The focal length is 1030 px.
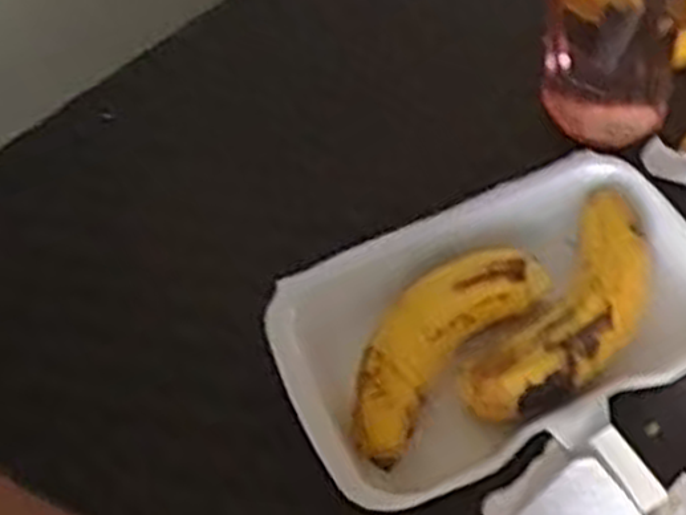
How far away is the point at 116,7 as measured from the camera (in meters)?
1.181

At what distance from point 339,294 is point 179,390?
0.302 metres

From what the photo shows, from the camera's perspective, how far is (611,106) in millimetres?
492

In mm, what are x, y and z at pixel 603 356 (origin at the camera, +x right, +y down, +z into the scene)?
(102, 38, 400)

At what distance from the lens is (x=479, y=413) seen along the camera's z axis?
0.409 m

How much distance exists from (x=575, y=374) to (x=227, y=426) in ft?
1.140

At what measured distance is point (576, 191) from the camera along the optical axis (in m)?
0.451

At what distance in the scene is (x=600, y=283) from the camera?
0.405 m

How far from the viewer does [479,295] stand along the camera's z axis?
1.385 feet

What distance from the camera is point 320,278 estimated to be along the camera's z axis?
1.426 feet

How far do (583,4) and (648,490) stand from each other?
214 millimetres

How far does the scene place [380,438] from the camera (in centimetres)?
38.7

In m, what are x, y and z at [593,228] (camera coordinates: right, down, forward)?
(0.108, -0.012, 0.436)

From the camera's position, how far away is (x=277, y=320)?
1.392ft

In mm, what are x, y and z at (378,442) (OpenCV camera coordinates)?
(14, 66, 387)
